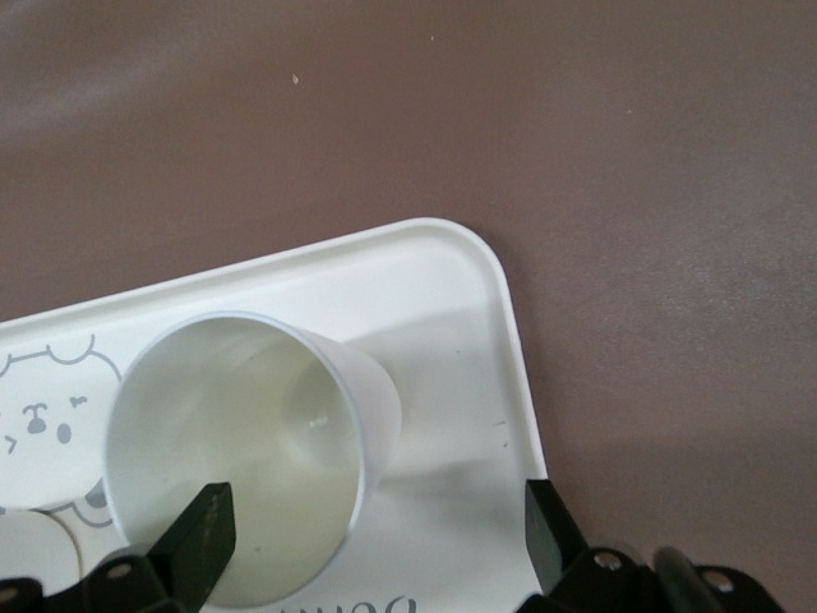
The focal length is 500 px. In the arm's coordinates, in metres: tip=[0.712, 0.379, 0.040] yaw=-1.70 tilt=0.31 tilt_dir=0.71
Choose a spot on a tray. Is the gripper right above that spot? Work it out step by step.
Tray: at (412, 293)
Where the gripper would land: (379, 488)
Error right in the image: about 0.004 m
Error up in the image: about 0.069 m
Image right, in the arm's axes = (cos(yaw), sin(yaw)) = (cos(-1.70), sin(-1.70)) = (-0.129, -0.992)
Image up, in the arm's axes = (-sin(yaw), cos(yaw)) = (0.992, -0.129)
Move = error right * image right + error up * image up = 0.004 * (-0.129, -0.992) + 0.069 * (0.992, -0.129) = (0.068, -0.013) m
New position = tip + move = (0.712, 0.379) + (0.068, -0.013) = (0.780, 0.366) m
Length of the move = sqrt(0.068^2 + (-0.013)^2) = 0.069 m
Lined up (within 0.02 m)? 0.069 >= 0.02, so no
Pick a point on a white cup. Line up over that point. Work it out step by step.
White cup: at (250, 401)
Where the gripper would land: (379, 488)
Error right in the image: about -0.056 m
Error up in the image: about 0.026 m
Image right, in the arm's axes = (cos(yaw), sin(yaw)) = (cos(-1.70), sin(-1.70)) = (-0.129, -0.992)
Image up, in the arm's axes = (-sin(yaw), cos(yaw)) = (0.992, -0.129)
Move = error right * image right + error up * image up = -0.056 * (-0.129, -0.992) + 0.026 * (0.992, -0.129) = (0.033, 0.052) m
New position = tip + move = (0.712, 0.379) + (0.033, 0.052) = (0.745, 0.431) m
Length of the move = sqrt(0.033^2 + 0.052^2) = 0.062 m
Lined up before the move (within 0.02 m)? 0.062 >= 0.02, so no
